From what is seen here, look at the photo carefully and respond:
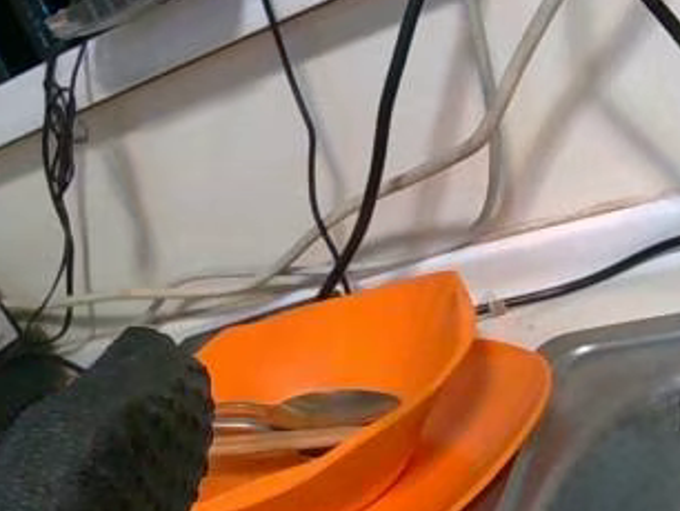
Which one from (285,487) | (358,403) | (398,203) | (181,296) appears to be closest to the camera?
(285,487)

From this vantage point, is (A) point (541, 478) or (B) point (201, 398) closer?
(B) point (201, 398)

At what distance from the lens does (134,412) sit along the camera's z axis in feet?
0.26

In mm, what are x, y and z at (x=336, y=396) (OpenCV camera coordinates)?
(-2, 72, 446)

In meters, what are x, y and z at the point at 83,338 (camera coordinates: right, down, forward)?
(-0.204, 0.068, 0.718)

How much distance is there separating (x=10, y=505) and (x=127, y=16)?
0.49 metres

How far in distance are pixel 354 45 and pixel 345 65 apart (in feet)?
0.04

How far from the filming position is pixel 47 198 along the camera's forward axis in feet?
2.27

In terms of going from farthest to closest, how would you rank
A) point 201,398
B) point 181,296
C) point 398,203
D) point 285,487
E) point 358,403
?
point 181,296
point 398,203
point 358,403
point 285,487
point 201,398

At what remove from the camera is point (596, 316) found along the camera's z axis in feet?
1.53

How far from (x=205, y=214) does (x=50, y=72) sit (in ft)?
0.43

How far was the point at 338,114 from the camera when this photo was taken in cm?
53.8

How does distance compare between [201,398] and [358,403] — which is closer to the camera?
[201,398]

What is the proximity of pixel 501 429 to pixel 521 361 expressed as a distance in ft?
0.15

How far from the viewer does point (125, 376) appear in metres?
0.09

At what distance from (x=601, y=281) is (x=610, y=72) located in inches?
4.48

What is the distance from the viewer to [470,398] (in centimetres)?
42.0

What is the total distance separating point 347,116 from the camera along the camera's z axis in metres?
0.54

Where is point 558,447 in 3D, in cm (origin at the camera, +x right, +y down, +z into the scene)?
(9.5, 8.4, 37.9)

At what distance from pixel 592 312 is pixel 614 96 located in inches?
4.54

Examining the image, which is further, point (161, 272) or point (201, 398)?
point (161, 272)

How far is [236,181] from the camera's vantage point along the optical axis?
1.954ft

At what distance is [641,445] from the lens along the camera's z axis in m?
0.38
